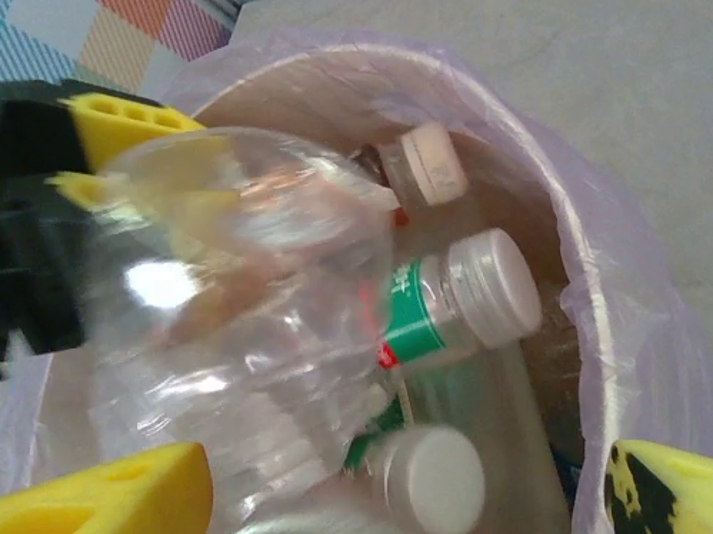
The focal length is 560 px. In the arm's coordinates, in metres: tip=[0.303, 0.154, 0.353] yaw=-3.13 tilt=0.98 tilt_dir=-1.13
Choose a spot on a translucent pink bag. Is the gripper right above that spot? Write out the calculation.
Translucent pink bag: at (345, 92)
Spot straight below the gripper: (683, 484)
Error right in the image ≈ -0.067 m
Error up in the image ≈ 0.152 m
Image right, in the arm's axes = (cos(yaw), sin(yaw)) = (cos(-3.13), sin(-3.13)) = (-1.000, -0.012)
Image up, in the arm's axes = (-sin(yaw), cos(yaw)) = (0.012, -1.000)
Move = error right × image right + error up × image up = -0.067 × (-1.000, -0.012) + 0.152 × (0.012, -1.000) = (0.069, -0.151) m
Target = tip + move = (0.303, 0.154) + (0.069, -0.151) = (0.372, 0.003) m
Length of the move = √(0.069² + (-0.151)²) = 0.166 m
Lined up (within 0.02 m)? 0.166 ≥ 0.02, so no
